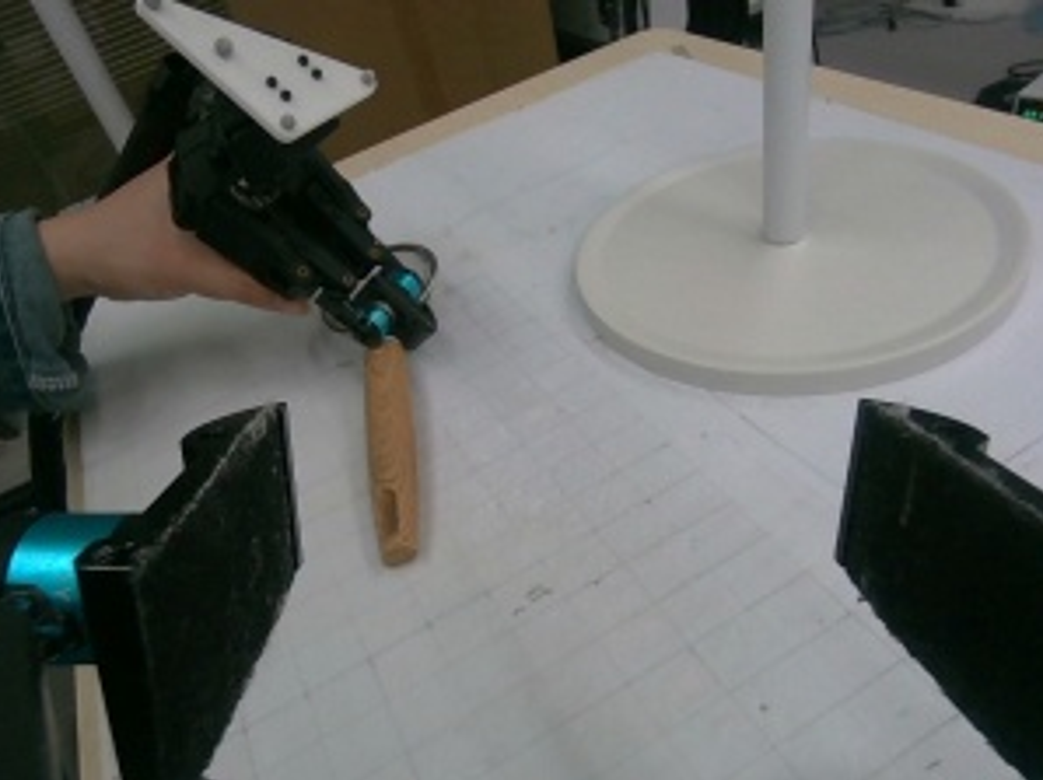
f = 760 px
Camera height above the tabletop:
22.6 cm
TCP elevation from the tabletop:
14.6 cm
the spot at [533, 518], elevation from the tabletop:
0.0 cm
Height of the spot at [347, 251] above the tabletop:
6.0 cm
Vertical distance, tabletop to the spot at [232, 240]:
9.0 cm
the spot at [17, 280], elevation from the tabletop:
9.4 cm
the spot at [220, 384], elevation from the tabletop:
0.0 cm
